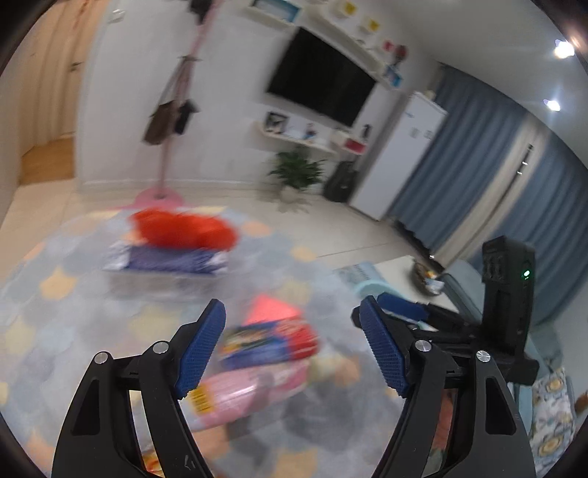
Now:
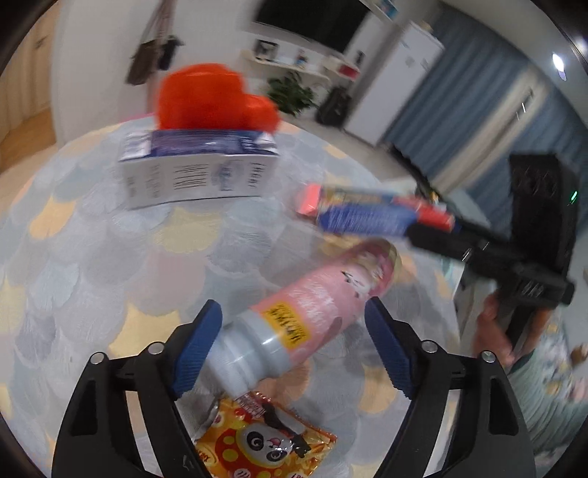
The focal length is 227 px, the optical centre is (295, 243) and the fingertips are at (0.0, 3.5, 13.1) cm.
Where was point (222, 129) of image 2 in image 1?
[182, 250]
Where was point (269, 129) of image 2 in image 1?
[225, 247]
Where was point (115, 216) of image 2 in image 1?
[105, 300]
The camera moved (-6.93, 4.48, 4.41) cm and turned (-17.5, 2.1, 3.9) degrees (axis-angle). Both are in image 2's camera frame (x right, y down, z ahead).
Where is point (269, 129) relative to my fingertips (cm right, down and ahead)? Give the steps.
In image 1: (225, 247)
Lens distortion: small
With the camera's turn undone = (225, 247) rotated by (17.5, -2.1, -3.9) degrees = (211, 181)
Parallax in x = 211 - 269 = -58 px
Pixels from centre = 211 - 295 = -84 px
Depth = (focal length * move right - pixels from centre * move ahead) / parallax = (227 * (-6.93) - (-84) * 4.41) / (-58) = (-1573.11 - (-370.44)) / (-58) = -1202.67 / (-58) = 20.7 cm
Right of the camera ≈ -2.6 cm
Down from the camera ≈ -11.4 cm
Offset = (right, down, depth) - fingertips = (-2.6, -11.4, 20.7) - (0.0, 3.5, 13.1) = (-2.6, -14.9, 7.6) cm
Between the fingers? no
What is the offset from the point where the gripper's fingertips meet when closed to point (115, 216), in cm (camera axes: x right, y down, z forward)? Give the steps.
In image 1: (105, 300)
Lens distortion: too large to triangulate
Depth ≈ 14.3 cm
Right of the camera ≈ -14.8 cm
Down from the camera ≈ -2.2 cm
Offset = (right, down, depth) - fingertips = (-14.8, -2.2, 14.3) - (0.0, 3.5, 13.1) = (-14.8, -5.7, 1.2) cm
Between the fingers? no
